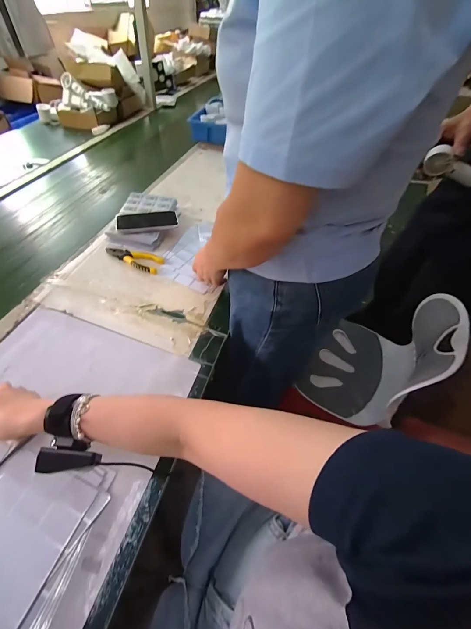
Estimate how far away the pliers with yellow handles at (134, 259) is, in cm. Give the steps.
Edge pixels: (106, 248), (162, 264)
Physical span ≈ 14.6 cm
Apparent span = sqrt((162 - 106)^2 + (264 - 248)^2) = 58 px
Focal length ≈ 270 px
Depth = focal length * physical span / apparent span = 270 * 14.6 / 58 = 68.0 cm
